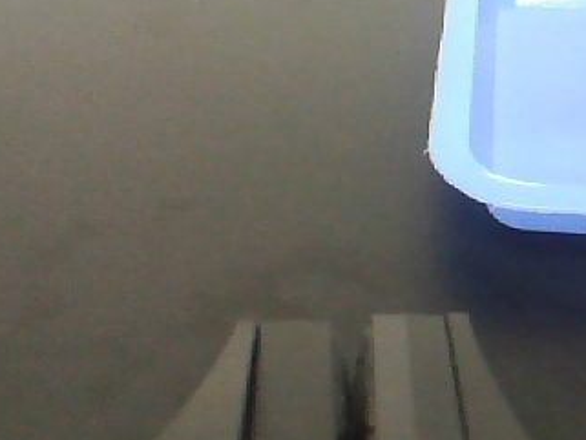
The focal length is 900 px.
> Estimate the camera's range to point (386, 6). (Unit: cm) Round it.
Maybe 46 centimeters.
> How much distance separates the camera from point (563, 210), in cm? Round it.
About 29 centimeters from the camera.
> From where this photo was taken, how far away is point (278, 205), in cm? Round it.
Maybe 35 centimeters.
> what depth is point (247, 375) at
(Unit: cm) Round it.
10 centimeters from the camera.
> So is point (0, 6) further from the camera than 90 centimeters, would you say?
no
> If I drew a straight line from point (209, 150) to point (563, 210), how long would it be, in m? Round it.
I'd say 0.16 meters.
